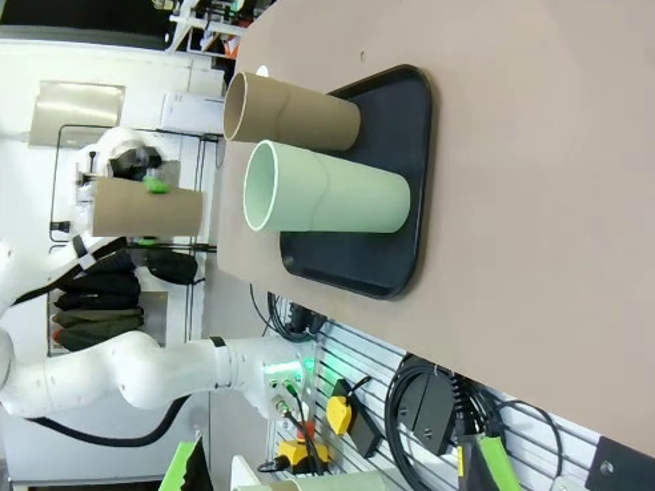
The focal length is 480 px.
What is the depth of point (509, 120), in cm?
37.3
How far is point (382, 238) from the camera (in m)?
0.54
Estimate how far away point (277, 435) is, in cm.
103.8
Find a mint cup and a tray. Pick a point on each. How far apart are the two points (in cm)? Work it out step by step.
Mint cup: pixel (300, 190), depth ≈ 42.4 cm
Tray: pixel (365, 264), depth ≈ 57.3 cm
Gap in the image plane ≈ 8.7 cm
Depth gap = 57.3 - 42.4 = 14.9 cm
Distance = sqrt(gap in the image plane^2 + depth gap^2) = sqrt(8.7^2 + 14.9^2) = 17.3 cm
